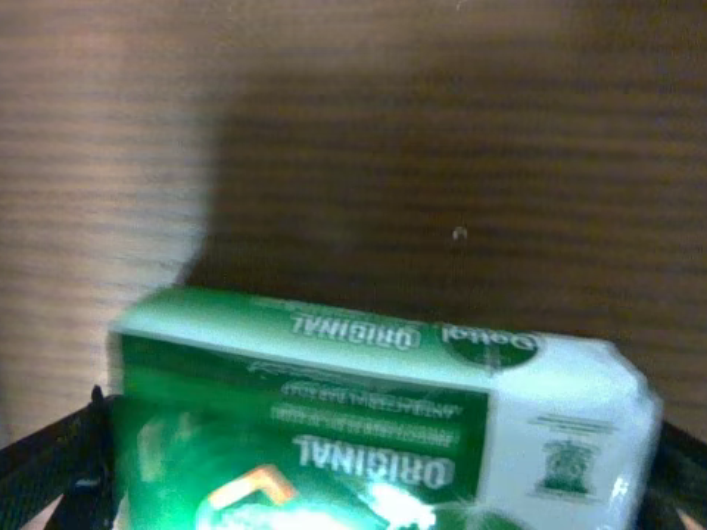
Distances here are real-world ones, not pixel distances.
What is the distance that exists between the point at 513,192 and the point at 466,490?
0.050 meters

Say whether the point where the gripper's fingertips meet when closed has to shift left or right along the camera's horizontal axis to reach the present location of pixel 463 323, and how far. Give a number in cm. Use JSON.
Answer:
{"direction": "right", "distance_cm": 1.9}

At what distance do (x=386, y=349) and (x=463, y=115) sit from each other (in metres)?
0.042

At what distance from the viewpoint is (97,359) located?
0.356 ft

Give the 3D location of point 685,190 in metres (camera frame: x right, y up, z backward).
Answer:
(0.057, 0.013, -0.080)

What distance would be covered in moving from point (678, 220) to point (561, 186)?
0.069ft

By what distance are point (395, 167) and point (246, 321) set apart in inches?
1.49

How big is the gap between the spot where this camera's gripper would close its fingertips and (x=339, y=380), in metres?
0.028

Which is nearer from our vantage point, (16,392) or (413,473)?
(413,473)

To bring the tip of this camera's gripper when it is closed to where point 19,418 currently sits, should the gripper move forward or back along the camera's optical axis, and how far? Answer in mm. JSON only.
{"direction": "forward", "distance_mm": 22}

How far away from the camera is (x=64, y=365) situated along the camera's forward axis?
11.0cm

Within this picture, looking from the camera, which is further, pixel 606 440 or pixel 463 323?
pixel 463 323

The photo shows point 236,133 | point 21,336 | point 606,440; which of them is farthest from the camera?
point 21,336

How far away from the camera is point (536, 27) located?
0.253ft

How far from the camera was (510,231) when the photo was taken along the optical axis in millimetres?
87

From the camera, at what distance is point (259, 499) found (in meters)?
0.076

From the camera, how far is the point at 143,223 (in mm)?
97

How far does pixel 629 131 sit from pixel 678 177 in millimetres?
12

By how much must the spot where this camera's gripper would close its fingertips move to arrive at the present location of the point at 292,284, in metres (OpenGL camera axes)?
(-0.015, 0.030, -0.002)

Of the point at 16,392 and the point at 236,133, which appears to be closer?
the point at 236,133

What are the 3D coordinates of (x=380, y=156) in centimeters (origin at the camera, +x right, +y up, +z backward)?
(0.5, 2.0, -8.7)

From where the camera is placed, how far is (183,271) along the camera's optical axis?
9.9cm

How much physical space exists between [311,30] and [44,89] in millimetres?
54

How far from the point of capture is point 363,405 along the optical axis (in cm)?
7.2

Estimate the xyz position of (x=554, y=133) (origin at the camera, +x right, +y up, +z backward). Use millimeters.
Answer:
(35, 23, -81)

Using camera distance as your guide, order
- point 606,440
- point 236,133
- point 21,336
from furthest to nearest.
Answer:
point 21,336
point 236,133
point 606,440

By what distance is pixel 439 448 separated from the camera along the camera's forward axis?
0.071 m
